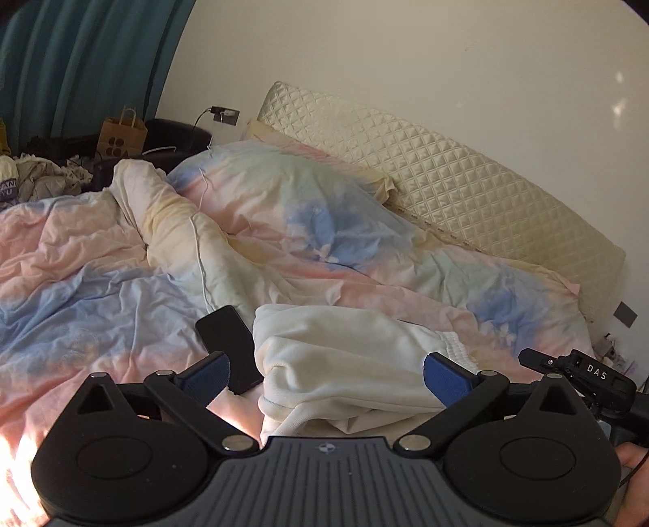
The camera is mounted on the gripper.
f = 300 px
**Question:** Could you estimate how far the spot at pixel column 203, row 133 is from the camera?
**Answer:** 142.5 cm

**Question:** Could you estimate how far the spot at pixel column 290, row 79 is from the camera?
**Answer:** 119.8 cm

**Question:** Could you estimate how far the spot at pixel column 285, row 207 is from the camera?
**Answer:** 76.9 cm

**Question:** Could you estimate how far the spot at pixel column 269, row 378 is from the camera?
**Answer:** 33.4 cm

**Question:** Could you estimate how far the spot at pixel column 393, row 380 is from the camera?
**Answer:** 40.7 cm

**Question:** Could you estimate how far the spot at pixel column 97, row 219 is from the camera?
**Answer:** 57.9 cm

